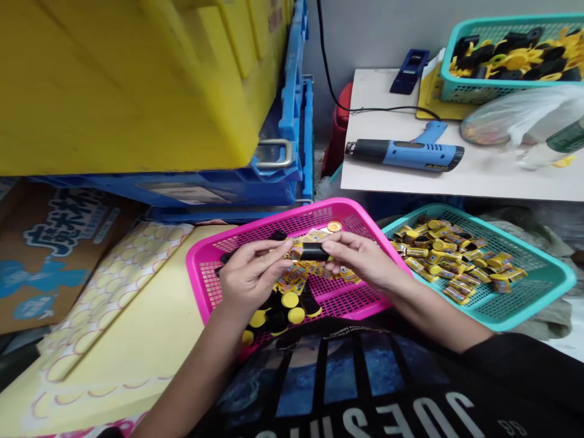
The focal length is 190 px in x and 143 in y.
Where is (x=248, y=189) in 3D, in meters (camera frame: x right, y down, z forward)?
(-0.079, -0.071, 0.358)

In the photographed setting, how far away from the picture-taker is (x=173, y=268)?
1.506 ft

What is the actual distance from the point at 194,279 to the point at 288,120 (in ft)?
1.22

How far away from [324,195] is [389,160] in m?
0.31

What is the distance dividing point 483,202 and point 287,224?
0.71 m

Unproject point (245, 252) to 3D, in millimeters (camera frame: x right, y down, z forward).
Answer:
(-54, 52, 230)

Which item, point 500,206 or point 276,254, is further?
point 500,206

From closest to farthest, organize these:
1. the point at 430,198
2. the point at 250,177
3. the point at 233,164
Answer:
the point at 233,164 → the point at 250,177 → the point at 430,198

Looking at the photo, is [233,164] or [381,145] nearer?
[233,164]

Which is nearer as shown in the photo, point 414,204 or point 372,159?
point 372,159

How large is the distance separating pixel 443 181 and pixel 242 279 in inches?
19.84

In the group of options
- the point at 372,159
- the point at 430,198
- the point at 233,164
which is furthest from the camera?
the point at 430,198

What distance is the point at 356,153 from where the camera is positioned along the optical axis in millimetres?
447

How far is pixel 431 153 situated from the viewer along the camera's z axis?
0.38 meters

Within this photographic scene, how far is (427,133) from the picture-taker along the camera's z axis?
0.44 m

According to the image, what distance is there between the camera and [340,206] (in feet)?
1.24

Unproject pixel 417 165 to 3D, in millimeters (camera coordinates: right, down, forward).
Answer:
(283, -158, 407)

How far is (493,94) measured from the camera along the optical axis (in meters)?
0.41

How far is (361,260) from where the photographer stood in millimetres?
219

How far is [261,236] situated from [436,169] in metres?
0.43

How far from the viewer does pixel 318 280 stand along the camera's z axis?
0.40m

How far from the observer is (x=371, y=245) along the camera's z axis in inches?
9.30

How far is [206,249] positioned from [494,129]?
27.76 inches
